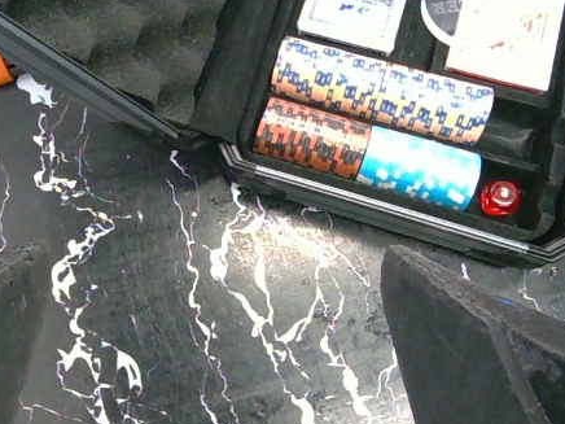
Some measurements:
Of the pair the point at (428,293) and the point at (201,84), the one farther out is the point at (201,84).
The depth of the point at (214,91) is 33.6 centimetres.
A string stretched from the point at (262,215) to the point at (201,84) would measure 9.8 centimetres.
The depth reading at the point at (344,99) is 36.1 centimetres.
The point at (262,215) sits 38.2 centimetres from the camera.
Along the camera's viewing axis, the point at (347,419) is 35.6 centimetres out.
